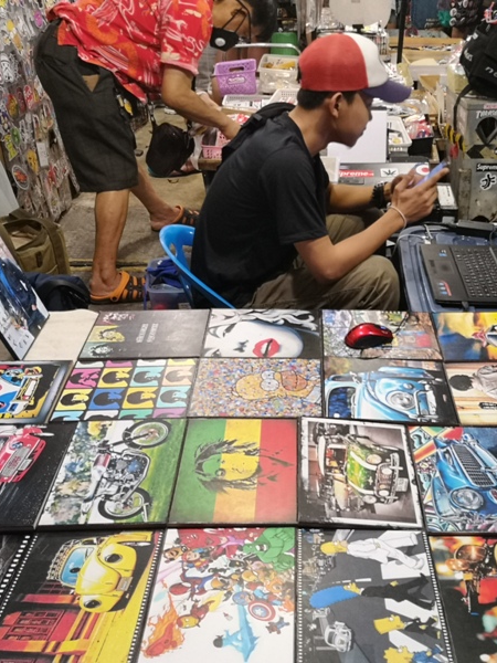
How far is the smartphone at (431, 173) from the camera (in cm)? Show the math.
Edges: (415, 182), (446, 167)
Actual size parallel to the image plane ≈ 9.2 cm
Size in pixels = √((446 - 415)² + (182 - 167)²) = 34 px
Focal length ≈ 710 px
Distance = focal length × actual size / size in pixels = 710 × 9.2 / 34 = 192.1 cm
